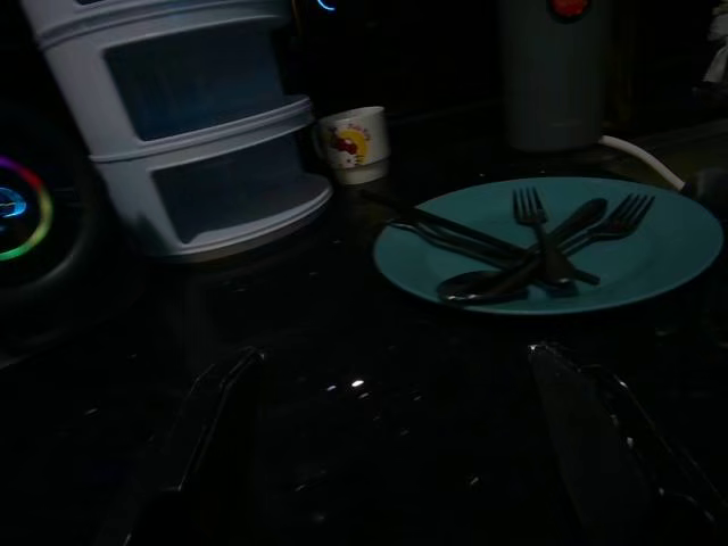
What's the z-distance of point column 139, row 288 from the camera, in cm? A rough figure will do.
39 centimetres
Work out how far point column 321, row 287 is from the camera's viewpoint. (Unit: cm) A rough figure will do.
35 centimetres
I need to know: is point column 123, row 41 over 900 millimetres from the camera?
No
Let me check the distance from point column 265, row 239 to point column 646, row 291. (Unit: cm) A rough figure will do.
33 centimetres
